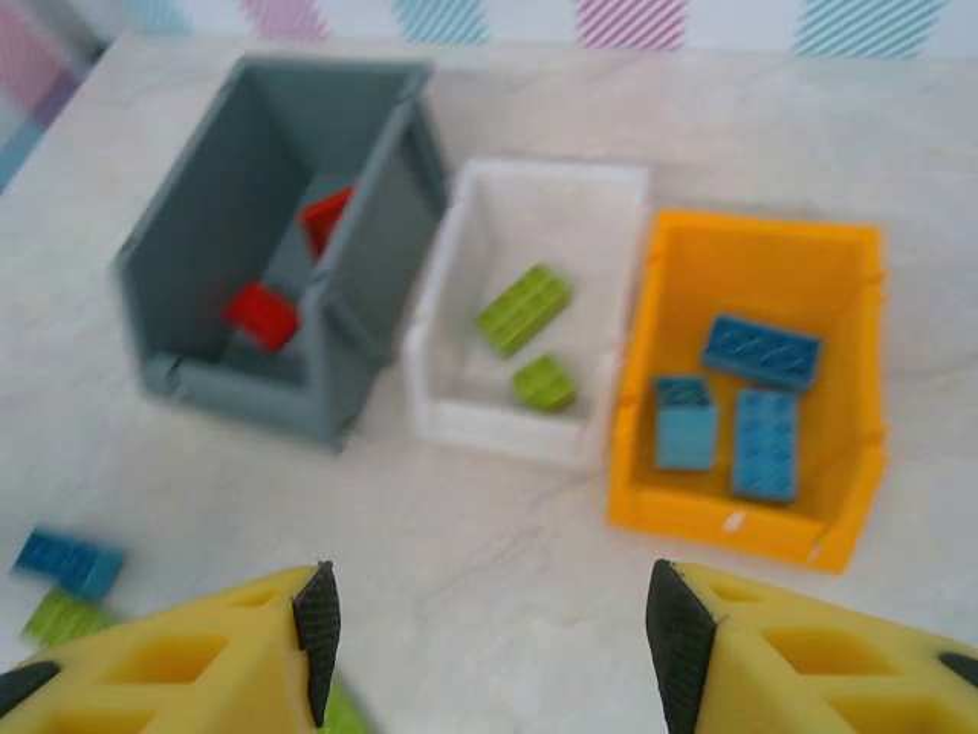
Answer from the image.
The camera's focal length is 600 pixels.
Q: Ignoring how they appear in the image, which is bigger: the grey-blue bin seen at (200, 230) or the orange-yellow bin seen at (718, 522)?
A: the grey-blue bin
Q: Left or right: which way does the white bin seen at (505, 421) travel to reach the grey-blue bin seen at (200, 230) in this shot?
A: left
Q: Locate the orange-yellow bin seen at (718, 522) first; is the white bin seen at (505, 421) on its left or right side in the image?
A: left
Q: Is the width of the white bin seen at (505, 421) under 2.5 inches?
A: no
